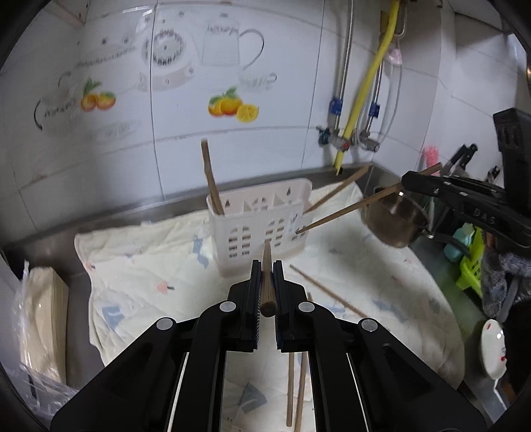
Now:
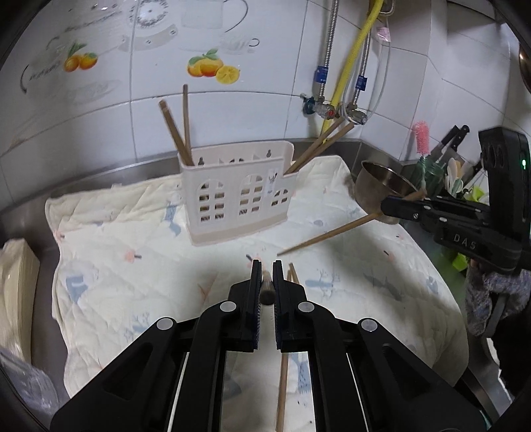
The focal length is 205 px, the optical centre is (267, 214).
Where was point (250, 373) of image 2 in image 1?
[275, 387]
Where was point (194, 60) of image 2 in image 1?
[215, 99]
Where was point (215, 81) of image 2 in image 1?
[235, 120]
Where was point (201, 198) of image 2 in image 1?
[230, 240]
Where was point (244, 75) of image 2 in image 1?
[262, 112]
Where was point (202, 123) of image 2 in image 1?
[224, 161]
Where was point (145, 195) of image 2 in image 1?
[174, 231]
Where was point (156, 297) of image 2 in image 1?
hidden
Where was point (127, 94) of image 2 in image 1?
[149, 134]
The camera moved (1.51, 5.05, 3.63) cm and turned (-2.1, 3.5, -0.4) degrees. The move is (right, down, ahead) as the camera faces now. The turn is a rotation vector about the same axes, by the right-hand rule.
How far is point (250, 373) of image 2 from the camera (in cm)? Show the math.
In image 1: (275, 387)
Lens distortion: too large to triangulate
Depth by eye ~ 18.3 cm
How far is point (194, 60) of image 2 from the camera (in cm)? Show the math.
In image 1: (215, 99)
Lens distortion: too large to triangulate
Depth by eye ~ 25.8 cm
